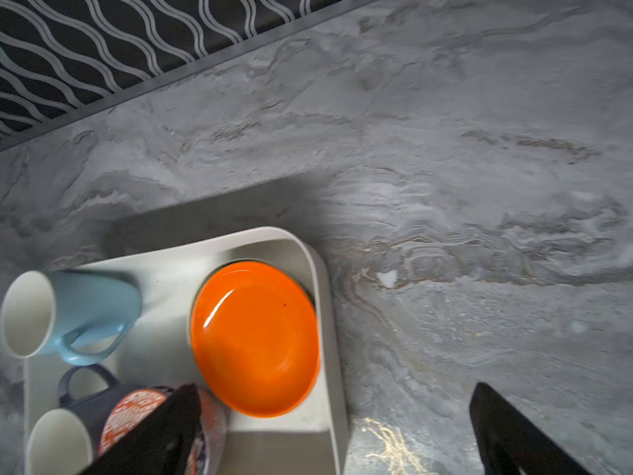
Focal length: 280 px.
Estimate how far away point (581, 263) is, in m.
0.261
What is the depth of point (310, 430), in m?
0.313
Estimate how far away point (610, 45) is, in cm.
27.0
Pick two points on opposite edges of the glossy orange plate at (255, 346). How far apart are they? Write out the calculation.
Physical span ~ 15.4 cm
Edge pixels: (247, 261), (261, 417)
Span in the image = sqrt((261 - 247)**2 + (417 - 261)**2) = 157 px
